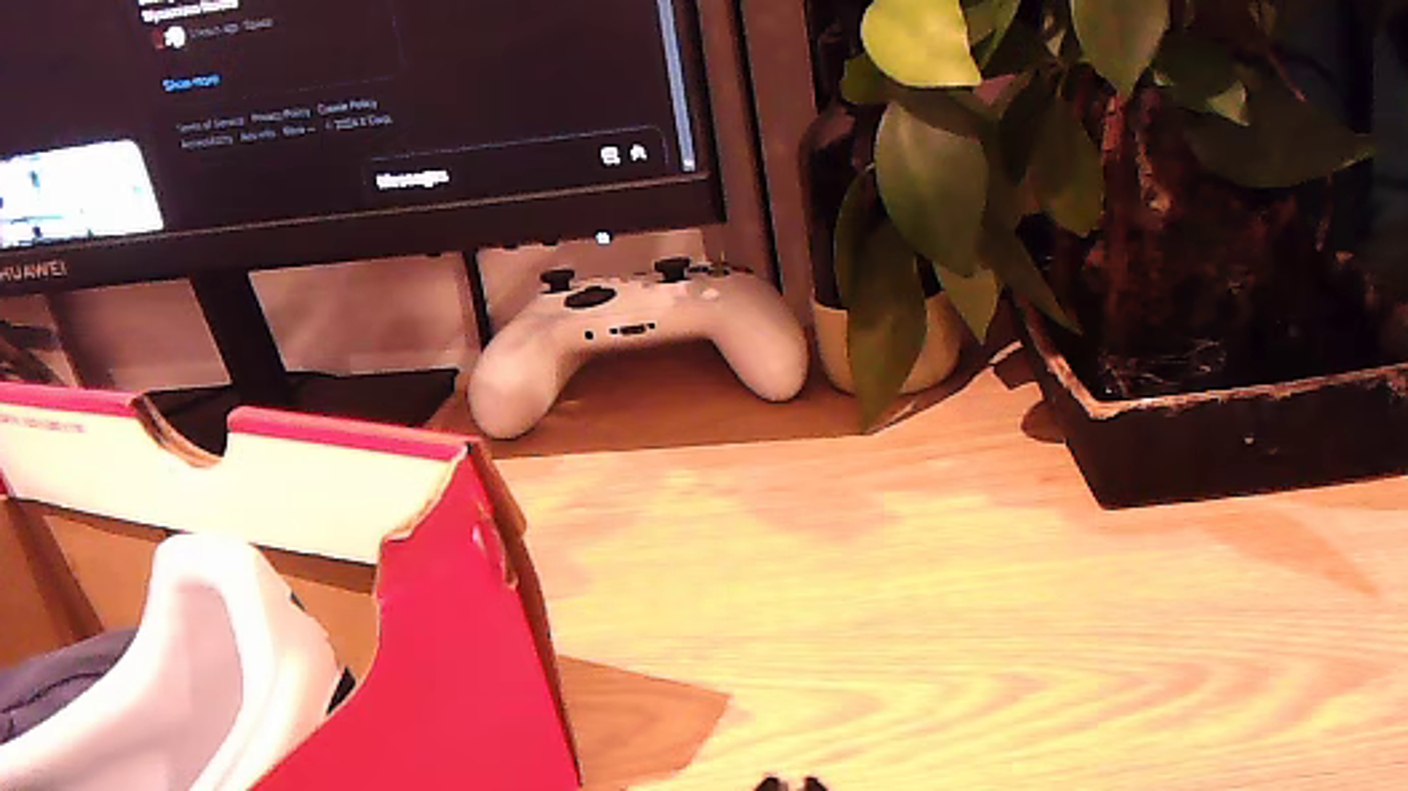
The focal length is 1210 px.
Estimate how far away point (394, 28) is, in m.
0.416
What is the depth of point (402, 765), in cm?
28.0
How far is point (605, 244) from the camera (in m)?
0.597
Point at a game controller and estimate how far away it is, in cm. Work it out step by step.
Pixel: (682, 303)
Endpoints: (477, 361), (795, 317)
Size in the image = √((795 − 477)² + (361 − 317)²) = 321 px
True size ≈ 15.0 cm
Depth = focal length × true size / size in the image = 1210 × 15.0 / 321 = 56.5 cm
